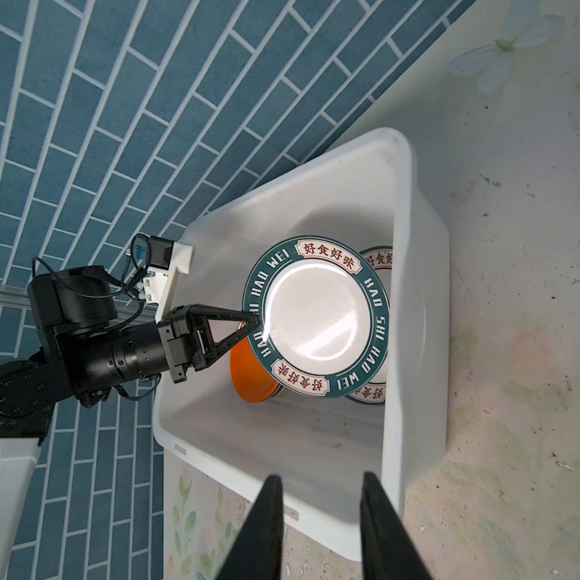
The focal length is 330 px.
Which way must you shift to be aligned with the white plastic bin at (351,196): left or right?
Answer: Right.
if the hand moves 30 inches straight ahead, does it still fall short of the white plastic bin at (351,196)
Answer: Nope.
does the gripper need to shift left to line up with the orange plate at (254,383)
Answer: Yep.
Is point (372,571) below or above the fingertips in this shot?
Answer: Below.
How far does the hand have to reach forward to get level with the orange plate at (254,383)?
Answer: 0.347 meters.
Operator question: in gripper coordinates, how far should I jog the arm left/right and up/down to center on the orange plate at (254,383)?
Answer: Left 0.091 meters, down 0.251 meters.
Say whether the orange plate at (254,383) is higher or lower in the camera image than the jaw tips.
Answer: Higher.
